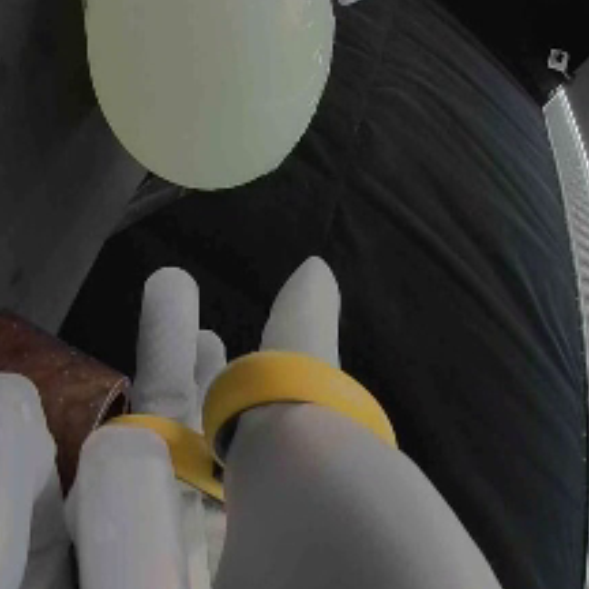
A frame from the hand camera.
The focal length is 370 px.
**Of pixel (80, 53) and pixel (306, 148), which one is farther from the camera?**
pixel (306, 148)

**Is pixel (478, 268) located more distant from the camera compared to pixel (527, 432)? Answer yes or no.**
yes

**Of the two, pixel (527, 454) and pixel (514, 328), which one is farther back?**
pixel (514, 328)

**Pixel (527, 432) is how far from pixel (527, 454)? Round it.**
6 centimeters

